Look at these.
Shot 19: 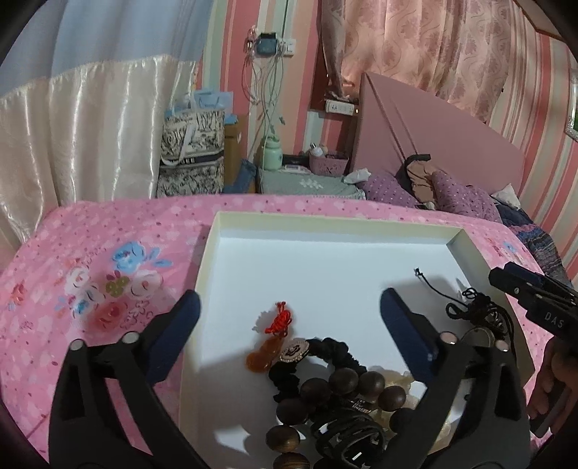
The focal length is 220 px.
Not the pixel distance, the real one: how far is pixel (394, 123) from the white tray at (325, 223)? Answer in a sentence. I get 1.012m.
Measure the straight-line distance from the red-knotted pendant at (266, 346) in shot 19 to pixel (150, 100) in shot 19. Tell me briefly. approx 0.569m
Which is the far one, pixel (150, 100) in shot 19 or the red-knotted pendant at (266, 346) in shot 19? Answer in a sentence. That would be pixel (150, 100) in shot 19.
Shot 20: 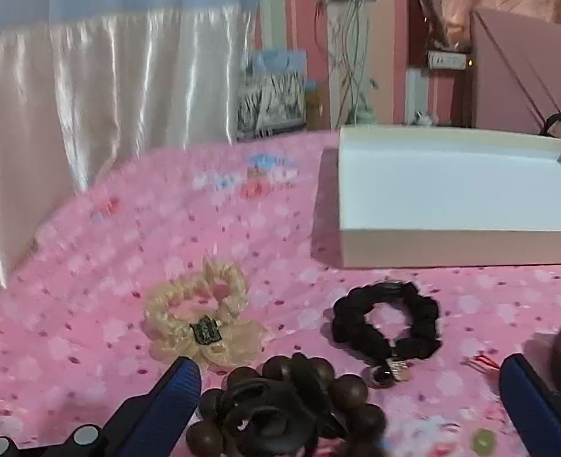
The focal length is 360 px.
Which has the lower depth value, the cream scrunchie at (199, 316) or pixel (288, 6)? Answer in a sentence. It's the cream scrunchie at (199, 316).
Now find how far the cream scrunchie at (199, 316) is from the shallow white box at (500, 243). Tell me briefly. About 0.212m apart.
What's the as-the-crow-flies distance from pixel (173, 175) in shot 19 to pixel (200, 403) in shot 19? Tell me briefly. approx 0.717m
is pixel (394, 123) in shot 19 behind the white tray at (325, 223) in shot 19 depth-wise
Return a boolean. true
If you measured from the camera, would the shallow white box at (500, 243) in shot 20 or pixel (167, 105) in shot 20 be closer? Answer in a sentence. That's the shallow white box at (500, 243) in shot 20.
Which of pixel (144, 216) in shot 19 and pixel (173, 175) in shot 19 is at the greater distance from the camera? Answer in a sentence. It's pixel (173, 175) in shot 19.
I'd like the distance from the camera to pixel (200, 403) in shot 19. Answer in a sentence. I'd say 0.106m.
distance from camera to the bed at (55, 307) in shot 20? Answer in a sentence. The bed at (55, 307) in shot 20 sits about 0.242m away.
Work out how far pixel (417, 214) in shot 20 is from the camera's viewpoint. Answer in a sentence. It's roughly 0.306m from the lens.
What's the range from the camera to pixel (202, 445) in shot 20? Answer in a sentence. It's roughly 0.144m from the lens.
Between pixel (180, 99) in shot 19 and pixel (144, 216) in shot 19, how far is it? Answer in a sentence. It's about 0.766m.
